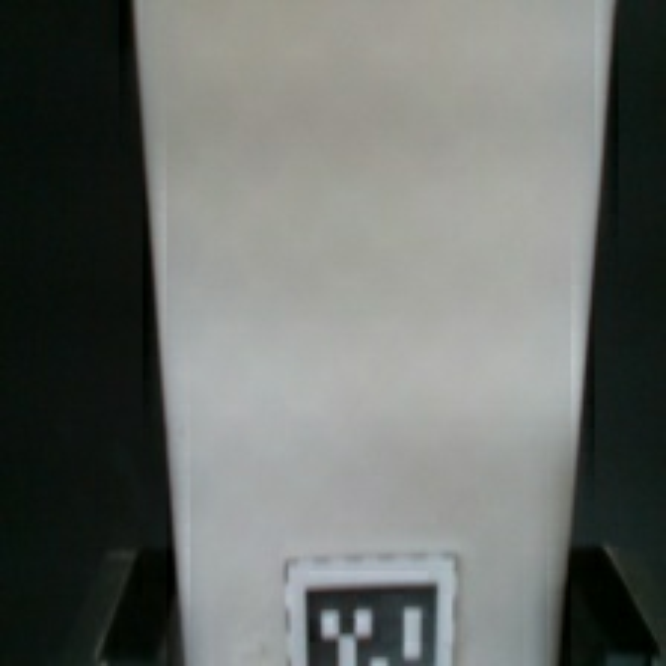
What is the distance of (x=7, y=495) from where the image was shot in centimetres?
24.5

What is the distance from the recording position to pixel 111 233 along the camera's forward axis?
22.2cm

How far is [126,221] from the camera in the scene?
8.70 inches

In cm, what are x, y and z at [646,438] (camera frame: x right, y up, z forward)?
(15.5, -3.1, 23.7)

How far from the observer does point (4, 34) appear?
0.685 feet

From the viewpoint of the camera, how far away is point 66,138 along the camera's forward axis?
21.4 cm

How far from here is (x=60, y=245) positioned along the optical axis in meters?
0.222

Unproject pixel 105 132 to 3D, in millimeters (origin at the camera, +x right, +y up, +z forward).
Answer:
(-105, 50, 214)

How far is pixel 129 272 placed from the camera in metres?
0.225

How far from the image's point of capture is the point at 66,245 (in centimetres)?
22.2

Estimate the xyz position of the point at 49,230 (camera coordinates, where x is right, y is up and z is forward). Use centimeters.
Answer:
(-13.5, 2.6, 22.1)

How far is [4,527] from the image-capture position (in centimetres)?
24.8
